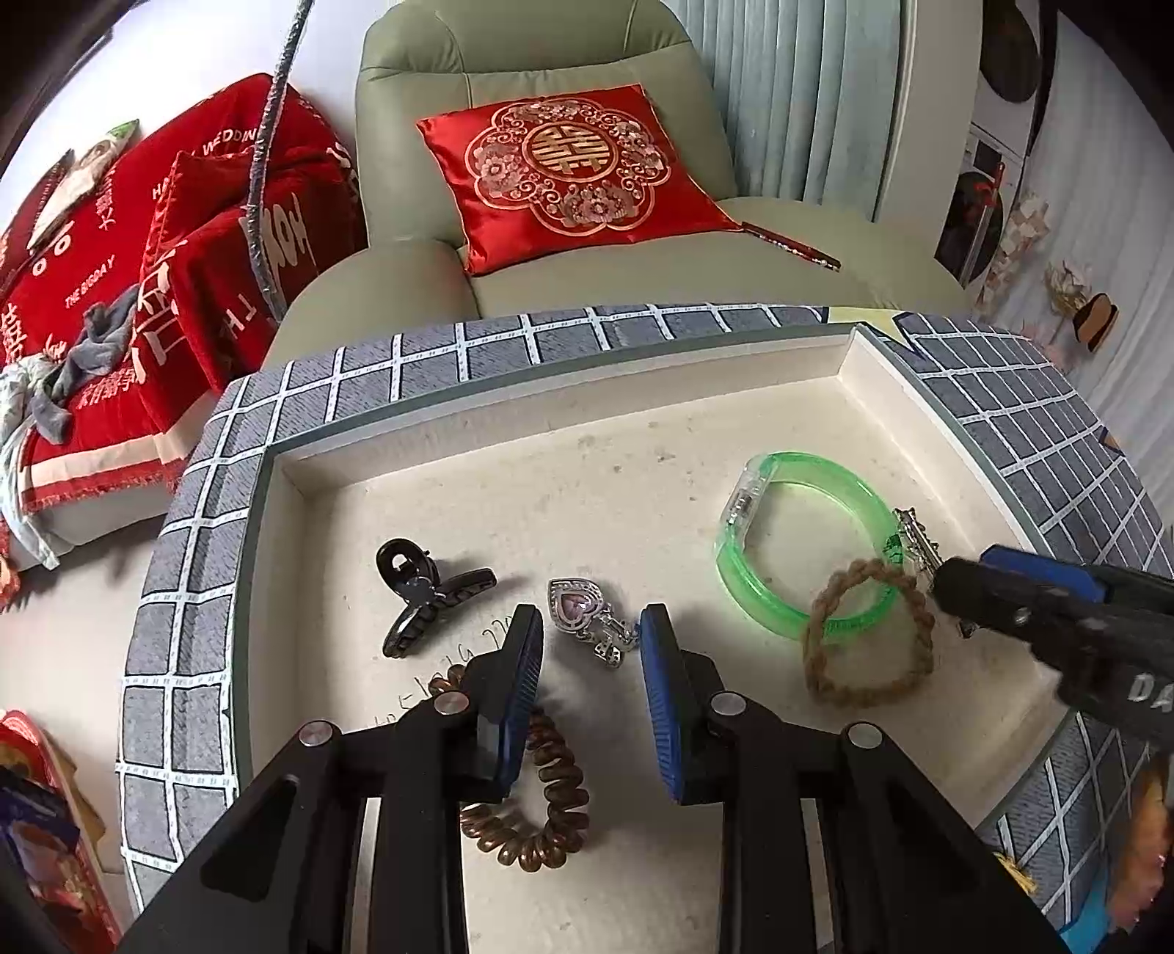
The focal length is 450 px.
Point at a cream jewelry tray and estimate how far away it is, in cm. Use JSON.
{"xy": [605, 475], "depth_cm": 17.8}
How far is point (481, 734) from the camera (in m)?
0.074
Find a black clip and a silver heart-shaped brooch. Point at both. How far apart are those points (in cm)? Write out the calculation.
Black clip: at (413, 577), depth ≈ 13.2 cm
Silver heart-shaped brooch: at (580, 610), depth ≈ 13.5 cm
Difference in the image plane ≈ 5.3 cm
Depth difference = 13.5 − 13.2 = 0.3 cm
Straight-line distance = √(difference in the image plane² + depth difference²) = √(5.3² + 0.3²) = 5.3 cm
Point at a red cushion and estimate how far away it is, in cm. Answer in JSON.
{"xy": [544, 173], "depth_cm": 52.1}
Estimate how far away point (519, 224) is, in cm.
52.5
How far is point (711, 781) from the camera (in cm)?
6.4
